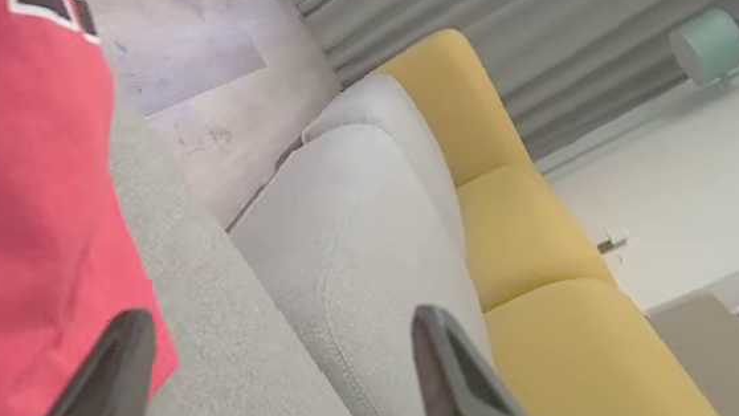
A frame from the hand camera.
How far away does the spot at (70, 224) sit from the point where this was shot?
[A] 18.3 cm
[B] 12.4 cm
A
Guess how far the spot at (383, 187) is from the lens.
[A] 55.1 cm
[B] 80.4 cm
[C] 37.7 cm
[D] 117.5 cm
D
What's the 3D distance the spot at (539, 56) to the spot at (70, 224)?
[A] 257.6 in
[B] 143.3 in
B
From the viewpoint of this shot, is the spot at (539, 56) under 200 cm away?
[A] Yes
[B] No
B
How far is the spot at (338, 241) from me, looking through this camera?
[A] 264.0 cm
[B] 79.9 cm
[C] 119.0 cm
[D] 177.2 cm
B
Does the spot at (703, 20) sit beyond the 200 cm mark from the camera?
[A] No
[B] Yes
B
